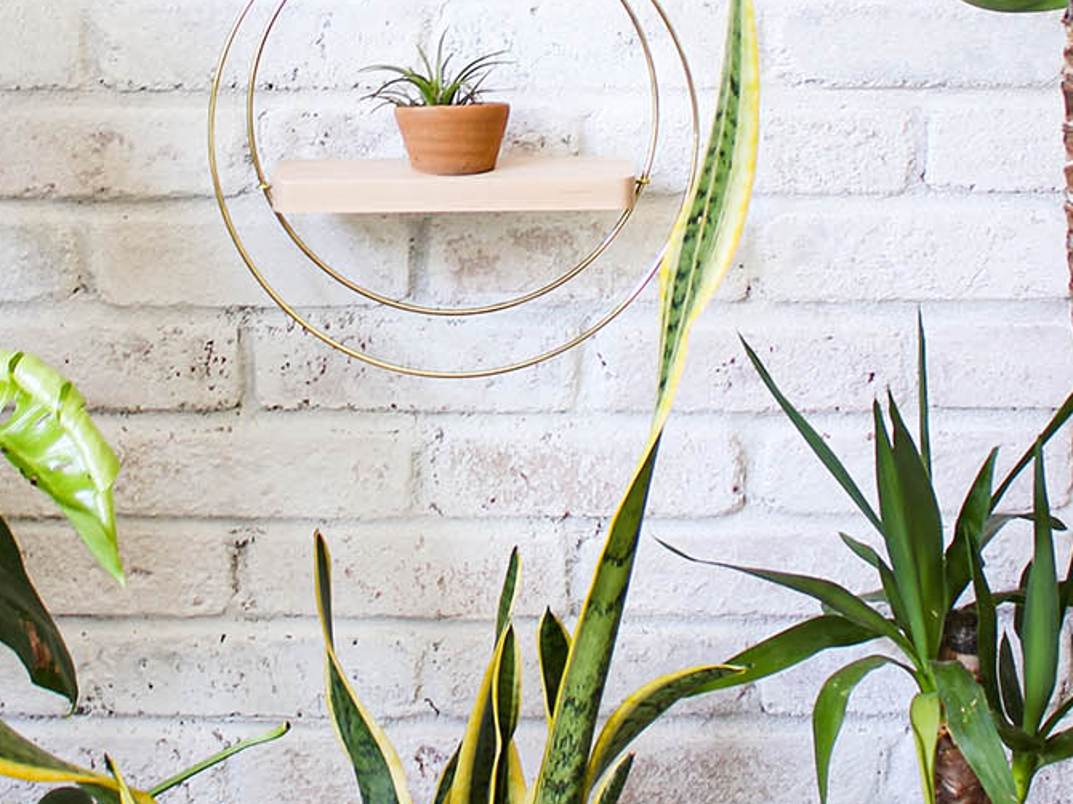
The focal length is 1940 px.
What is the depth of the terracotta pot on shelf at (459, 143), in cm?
102.0
